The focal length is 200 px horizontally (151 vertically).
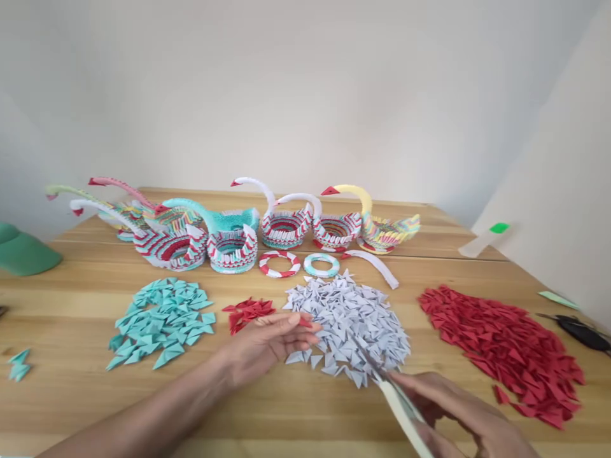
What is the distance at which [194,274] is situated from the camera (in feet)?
1.398

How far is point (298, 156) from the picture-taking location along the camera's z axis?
2.042 ft

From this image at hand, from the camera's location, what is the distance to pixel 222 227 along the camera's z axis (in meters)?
0.517

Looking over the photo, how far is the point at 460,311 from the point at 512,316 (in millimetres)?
80

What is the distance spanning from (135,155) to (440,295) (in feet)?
3.289

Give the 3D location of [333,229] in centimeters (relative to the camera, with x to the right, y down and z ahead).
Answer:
(7.7, 0.4, 57.1)

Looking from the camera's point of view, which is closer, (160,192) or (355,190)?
(355,190)

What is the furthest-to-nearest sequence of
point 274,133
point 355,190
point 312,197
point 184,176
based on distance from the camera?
point 184,176, point 274,133, point 355,190, point 312,197

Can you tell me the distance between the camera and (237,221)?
1.747 feet

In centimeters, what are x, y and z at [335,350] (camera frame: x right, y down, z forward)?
(4.6, 25.3, 32.0)

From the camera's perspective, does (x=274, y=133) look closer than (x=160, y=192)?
Yes

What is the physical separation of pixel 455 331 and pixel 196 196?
874 millimetres

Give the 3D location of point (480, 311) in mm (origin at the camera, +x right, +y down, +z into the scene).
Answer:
(330, 209, 412)

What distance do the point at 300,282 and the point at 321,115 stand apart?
1.981ft

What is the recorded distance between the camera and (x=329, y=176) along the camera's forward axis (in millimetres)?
655

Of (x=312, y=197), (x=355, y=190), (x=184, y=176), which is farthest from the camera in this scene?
(x=184, y=176)

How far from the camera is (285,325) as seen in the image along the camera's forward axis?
0.255m

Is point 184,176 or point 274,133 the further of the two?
point 184,176

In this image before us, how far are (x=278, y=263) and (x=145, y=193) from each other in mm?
635

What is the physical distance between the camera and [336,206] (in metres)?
0.698

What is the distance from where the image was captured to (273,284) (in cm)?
42.0

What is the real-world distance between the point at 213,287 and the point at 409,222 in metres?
0.512

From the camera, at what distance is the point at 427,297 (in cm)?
44.1
